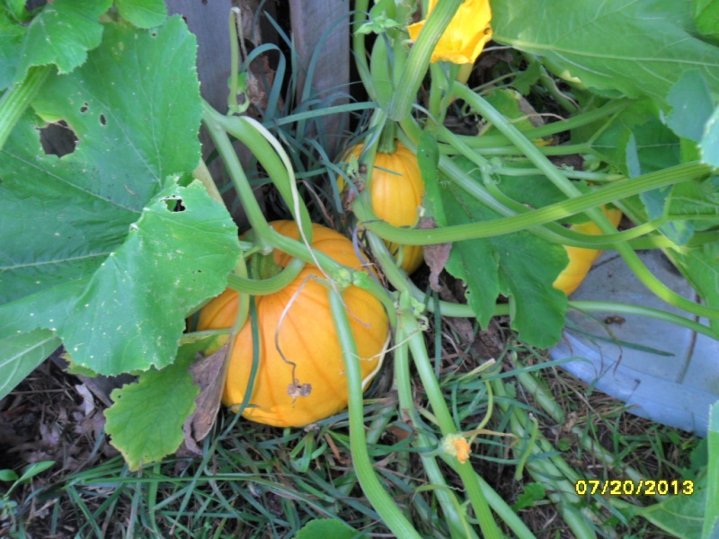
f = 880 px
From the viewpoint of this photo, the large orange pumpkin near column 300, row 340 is 111.1 cm away.
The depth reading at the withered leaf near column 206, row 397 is 109.6 cm.
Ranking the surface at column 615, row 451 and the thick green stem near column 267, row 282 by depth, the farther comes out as the surface at column 615, row 451.
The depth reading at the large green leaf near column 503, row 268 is 115.2 cm.
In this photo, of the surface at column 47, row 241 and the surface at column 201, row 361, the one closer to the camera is the surface at column 47, row 241.
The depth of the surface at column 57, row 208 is 92.9 cm.
